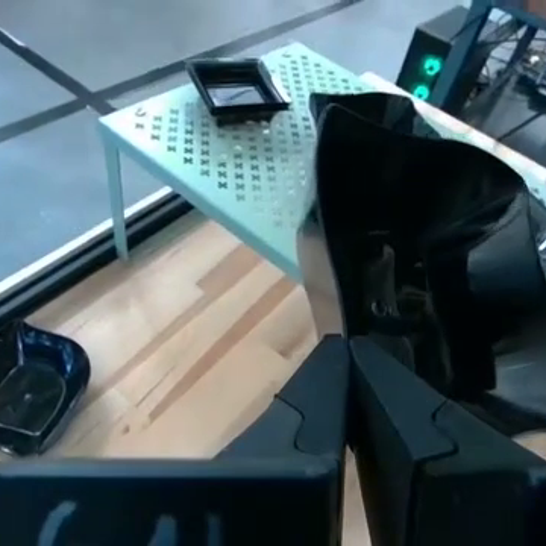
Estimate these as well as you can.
Query: Tell me how wide the square glossy black mini plate near (241, 96) is.
Result: About 6.4 centimeters.
